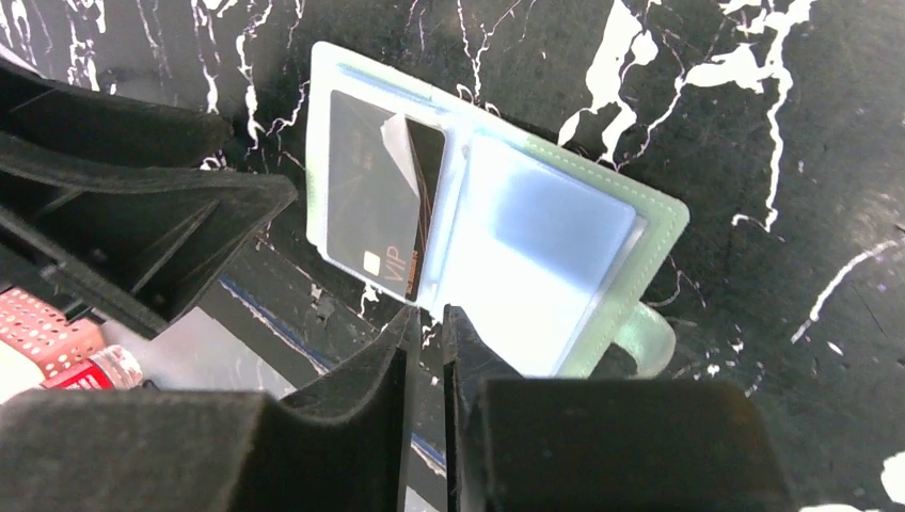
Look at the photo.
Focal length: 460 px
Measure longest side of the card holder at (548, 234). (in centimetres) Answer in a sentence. The longest visible dimension of the card holder at (548, 234) is 16.3 centimetres.
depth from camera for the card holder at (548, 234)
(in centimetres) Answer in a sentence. From the viewpoint of this photo, the card holder at (548, 234) is 16.6 centimetres away.
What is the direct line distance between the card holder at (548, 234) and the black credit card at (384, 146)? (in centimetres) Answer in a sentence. A string stretched from the card holder at (548, 234) to the black credit card at (384, 146) would measure 7.3 centimetres.
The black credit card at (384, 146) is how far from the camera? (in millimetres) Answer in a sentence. The distance between the lens and the black credit card at (384, 146) is 183 millimetres.
